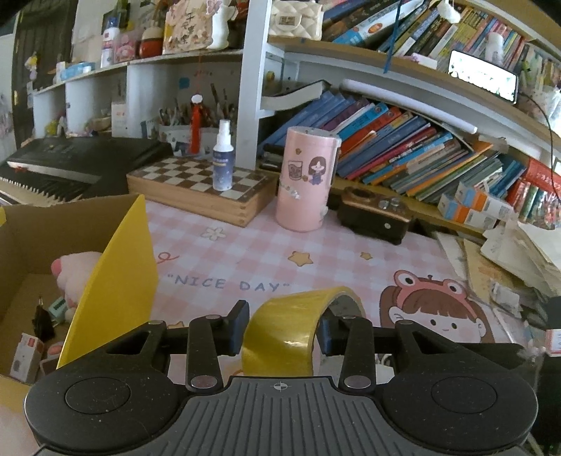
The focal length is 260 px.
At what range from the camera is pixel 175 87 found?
742mm

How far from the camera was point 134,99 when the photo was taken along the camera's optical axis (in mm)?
597

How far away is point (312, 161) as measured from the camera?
0.37 metres

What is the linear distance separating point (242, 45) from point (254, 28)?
0.09 metres

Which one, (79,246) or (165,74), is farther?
(165,74)

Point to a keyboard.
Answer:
(53, 168)

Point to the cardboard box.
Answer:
(42,239)

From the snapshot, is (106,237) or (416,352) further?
(106,237)

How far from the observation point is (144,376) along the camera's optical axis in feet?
0.19

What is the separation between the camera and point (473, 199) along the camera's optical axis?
0.44 metres

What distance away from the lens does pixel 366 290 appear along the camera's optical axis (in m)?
0.34

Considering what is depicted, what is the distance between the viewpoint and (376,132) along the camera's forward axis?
1.640 ft

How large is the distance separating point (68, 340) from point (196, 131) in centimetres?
53.7

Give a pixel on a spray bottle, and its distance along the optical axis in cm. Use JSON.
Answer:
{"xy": [223, 158], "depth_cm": 39.2}

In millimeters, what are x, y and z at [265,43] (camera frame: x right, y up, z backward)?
(-32, 375, -391)

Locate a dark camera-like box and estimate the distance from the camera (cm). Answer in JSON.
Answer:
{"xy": [375, 210], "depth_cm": 42.6}

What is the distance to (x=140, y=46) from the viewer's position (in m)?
0.47

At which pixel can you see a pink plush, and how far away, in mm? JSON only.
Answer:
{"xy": [75, 270], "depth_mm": 183}

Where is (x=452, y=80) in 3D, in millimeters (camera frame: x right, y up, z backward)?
(313, 297, -336)

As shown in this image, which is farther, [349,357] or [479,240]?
[479,240]

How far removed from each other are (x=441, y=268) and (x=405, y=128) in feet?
0.98

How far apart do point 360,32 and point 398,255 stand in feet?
1.43

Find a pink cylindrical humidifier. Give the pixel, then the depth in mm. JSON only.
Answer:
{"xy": [307, 179], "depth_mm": 383}
